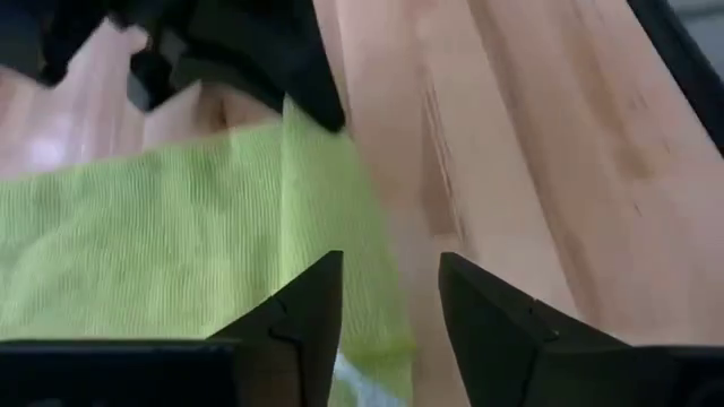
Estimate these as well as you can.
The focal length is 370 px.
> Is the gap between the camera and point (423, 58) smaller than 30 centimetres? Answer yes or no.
yes
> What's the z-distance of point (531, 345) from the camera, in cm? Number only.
6.0
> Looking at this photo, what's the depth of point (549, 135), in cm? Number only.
19.7
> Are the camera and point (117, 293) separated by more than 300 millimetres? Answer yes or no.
no
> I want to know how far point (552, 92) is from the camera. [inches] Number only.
8.2
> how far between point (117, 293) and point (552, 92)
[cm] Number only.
26.1
